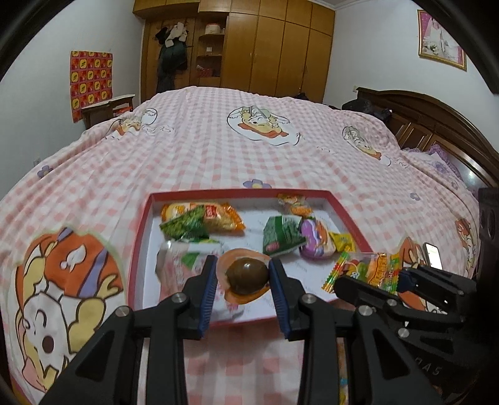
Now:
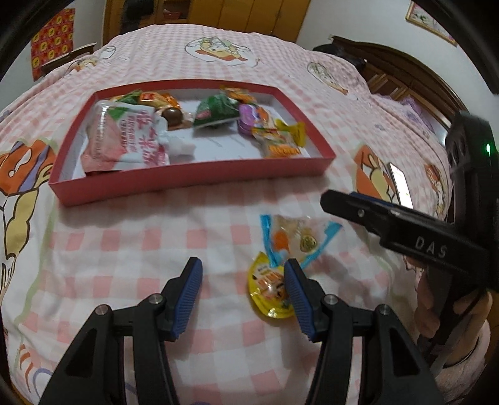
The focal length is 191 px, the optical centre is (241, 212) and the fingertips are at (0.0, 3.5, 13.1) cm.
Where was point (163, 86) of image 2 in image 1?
[221, 194]
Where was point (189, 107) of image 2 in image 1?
[250, 221]
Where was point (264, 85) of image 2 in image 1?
[317, 189]
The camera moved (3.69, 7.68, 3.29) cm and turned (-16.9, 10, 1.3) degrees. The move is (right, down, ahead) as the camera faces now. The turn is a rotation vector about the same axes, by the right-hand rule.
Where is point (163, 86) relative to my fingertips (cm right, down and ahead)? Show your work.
Match in image 1: (221, 194)
Lens distortion: too large to triangulate
Estimated depth: about 20.6 cm
Right of the camera: about -10.8 cm
Down from the camera: about -17.5 cm
From the fingertips = (right, down, depth) - fingertips = (-10.8, -17.5, 20.6) - (0.0, 3.5, 13.1) = (-10.8, -21.0, 7.5) cm
Is that point where the fingertips would close? no
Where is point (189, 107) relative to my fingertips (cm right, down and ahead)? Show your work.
Match in image 1: (250, 221)
Lens distortion: too large to triangulate
Estimated depth: about 22.1 cm
Right of the camera: about -6.9 cm
Down from the camera: about -14.0 cm
From the fingertips = (right, down, depth) - fingertips = (-6.9, -14.0, 22.1) - (0.0, 3.5, 13.1) = (-6.9, -17.5, 9.0) cm
Is that point where the fingertips would close? no
